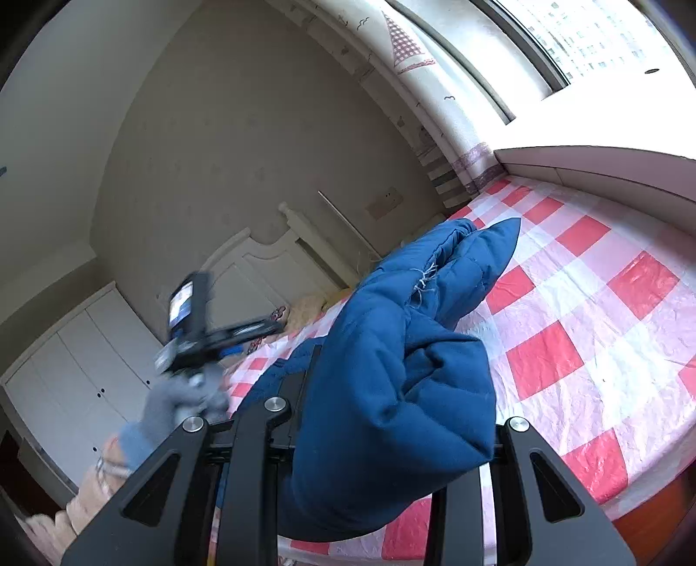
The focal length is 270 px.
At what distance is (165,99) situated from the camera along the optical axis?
1126 millimetres

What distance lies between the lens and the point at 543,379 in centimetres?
15.3

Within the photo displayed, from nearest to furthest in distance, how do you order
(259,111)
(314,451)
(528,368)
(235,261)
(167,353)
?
1. (314,451)
2. (528,368)
3. (167,353)
4. (259,111)
5. (235,261)

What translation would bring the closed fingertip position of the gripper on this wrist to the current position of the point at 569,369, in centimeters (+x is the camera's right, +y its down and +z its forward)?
(15.5, 2.2, 0.9)

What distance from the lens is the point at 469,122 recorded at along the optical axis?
0.459 m

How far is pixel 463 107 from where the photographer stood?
1.451ft

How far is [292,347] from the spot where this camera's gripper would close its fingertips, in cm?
62.8

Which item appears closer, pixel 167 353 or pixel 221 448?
pixel 221 448

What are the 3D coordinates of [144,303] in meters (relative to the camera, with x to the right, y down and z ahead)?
(-1.900, 0.143, 1.937)

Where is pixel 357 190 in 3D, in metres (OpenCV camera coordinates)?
(0.033, -0.472, 1.256)

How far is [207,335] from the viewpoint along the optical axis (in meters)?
0.282

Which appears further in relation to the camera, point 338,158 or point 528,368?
point 338,158

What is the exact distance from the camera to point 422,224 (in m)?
1.271

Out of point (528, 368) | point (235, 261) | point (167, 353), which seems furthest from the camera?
point (235, 261)

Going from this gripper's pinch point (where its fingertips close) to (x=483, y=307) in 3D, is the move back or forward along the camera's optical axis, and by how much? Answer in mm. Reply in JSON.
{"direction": "forward", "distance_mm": 146}

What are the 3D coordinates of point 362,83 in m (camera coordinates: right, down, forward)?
(0.045, -0.789, 0.822)

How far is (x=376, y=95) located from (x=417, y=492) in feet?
3.602

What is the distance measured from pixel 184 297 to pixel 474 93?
2.427 ft

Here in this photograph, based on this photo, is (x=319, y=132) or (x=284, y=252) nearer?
(x=319, y=132)

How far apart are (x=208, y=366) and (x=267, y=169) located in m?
1.256

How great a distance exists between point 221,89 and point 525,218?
1613 mm

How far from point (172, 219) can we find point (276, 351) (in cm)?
139.2

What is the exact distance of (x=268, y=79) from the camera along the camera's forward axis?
104.1cm

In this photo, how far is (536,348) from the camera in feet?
0.586

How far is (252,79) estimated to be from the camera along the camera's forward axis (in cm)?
104.6

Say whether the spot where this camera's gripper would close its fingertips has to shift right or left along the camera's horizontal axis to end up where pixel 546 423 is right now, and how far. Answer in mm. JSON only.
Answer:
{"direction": "right", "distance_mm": 128}

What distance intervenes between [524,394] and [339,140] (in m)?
1.286
